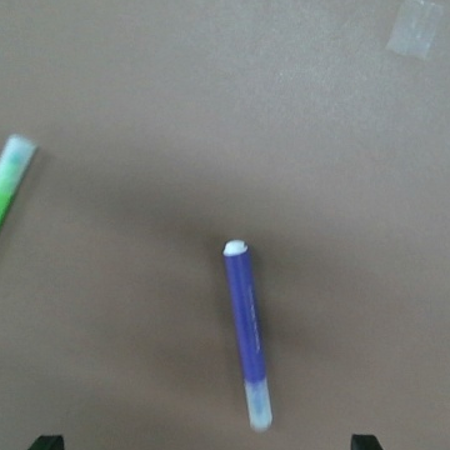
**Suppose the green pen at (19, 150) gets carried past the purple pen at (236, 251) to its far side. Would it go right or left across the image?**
Right.

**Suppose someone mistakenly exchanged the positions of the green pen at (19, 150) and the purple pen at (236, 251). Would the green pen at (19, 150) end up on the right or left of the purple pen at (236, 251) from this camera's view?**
Right.

